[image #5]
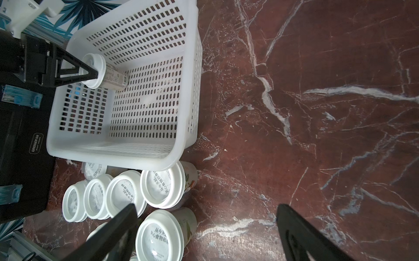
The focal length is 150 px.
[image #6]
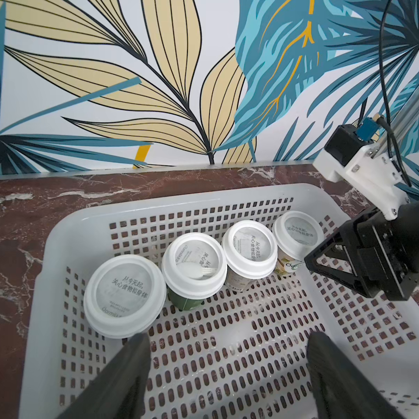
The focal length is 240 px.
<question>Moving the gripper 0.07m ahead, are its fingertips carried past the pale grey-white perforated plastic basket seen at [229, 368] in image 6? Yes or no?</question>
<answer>no</answer>
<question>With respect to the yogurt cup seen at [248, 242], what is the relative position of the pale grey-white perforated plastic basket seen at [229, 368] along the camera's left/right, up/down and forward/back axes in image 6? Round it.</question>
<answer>left 0.02m / down 0.13m / back 0.03m</answer>
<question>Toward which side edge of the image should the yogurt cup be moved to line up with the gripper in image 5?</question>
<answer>right</answer>
